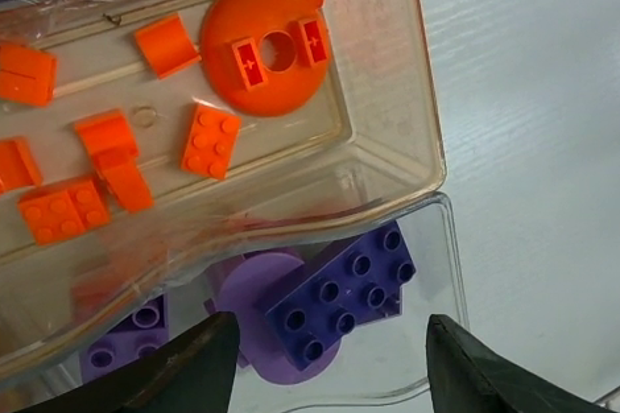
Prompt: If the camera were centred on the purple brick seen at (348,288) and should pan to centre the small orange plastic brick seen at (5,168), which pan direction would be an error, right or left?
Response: Right

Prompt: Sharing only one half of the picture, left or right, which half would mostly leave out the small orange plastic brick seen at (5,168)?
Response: Right

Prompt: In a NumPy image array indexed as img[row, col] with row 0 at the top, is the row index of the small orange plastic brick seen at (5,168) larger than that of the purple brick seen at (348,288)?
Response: No

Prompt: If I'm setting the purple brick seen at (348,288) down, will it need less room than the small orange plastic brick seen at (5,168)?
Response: No

